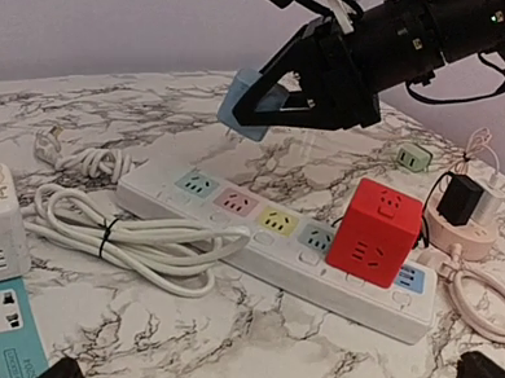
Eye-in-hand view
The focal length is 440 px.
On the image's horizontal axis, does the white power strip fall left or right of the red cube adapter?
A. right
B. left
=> B.
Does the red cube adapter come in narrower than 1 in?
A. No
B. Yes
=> A.
